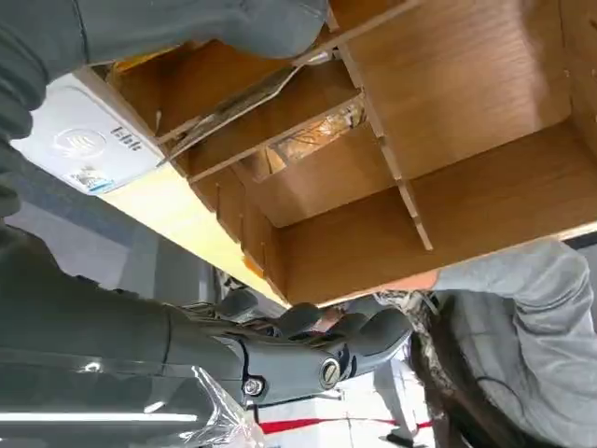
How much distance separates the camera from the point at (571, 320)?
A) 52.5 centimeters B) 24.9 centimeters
A)
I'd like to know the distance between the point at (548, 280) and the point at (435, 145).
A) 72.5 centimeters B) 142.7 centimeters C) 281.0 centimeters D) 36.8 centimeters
D)
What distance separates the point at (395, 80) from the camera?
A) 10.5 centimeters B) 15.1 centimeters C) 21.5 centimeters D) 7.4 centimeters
C)
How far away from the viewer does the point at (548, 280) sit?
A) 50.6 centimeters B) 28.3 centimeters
A)
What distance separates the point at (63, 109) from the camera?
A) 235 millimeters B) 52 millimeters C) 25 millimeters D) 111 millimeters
A)
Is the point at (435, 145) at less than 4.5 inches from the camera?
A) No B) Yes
A)
